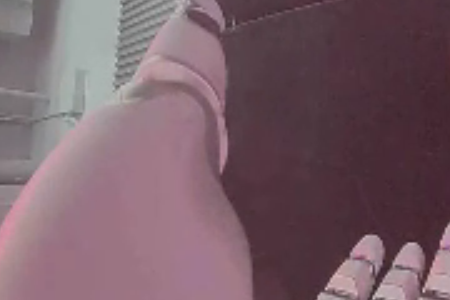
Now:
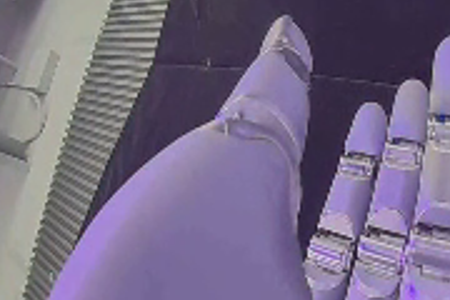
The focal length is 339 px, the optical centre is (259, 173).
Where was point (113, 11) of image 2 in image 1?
[126, 6]
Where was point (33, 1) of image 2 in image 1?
[47, 28]
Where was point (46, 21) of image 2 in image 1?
[64, 42]
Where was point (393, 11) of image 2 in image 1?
out of view
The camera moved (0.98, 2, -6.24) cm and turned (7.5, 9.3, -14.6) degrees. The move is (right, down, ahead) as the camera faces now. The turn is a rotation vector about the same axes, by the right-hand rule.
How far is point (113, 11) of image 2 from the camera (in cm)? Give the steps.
Same point in image 1: (126, 6)
Lens distortion: too large to triangulate
Depth ≈ 136.0 cm
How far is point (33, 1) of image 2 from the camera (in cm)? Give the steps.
Same point in image 1: (47, 28)
Lens distortion: too large to triangulate
Depth ≈ 176.4 cm
